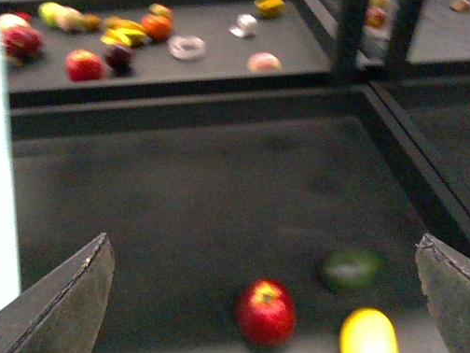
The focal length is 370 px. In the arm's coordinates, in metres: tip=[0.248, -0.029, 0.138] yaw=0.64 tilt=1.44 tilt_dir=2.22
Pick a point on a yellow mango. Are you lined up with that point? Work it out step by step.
Yellow mango: pixel (368, 346)
Going straight down, the gripper lands: below the picture
Gap right in the picture: about 0.142 m
Gap up in the picture: about 0.141 m
Picture right, in the arm's axes = (cos(yaw), sin(yaw)) = (cos(0.64), sin(0.64)) = (0.802, 0.597)
Picture up, in the arm's axes = (-sin(yaw), cos(yaw)) = (-0.597, 0.802)
Move = gap right * picture right + gap up * picture up = 0.142 * (0.802, 0.597) + 0.141 * (-0.597, 0.802) = (0.030, 0.198) m
Goal = tip + move = (0.248, -0.029) + (0.030, 0.198) = (0.278, 0.169) m
Length of the move = sqrt(0.030^2 + 0.198^2) = 0.200 m
Lined up (within 0.02 m)? 0.200 >= 0.02, so no
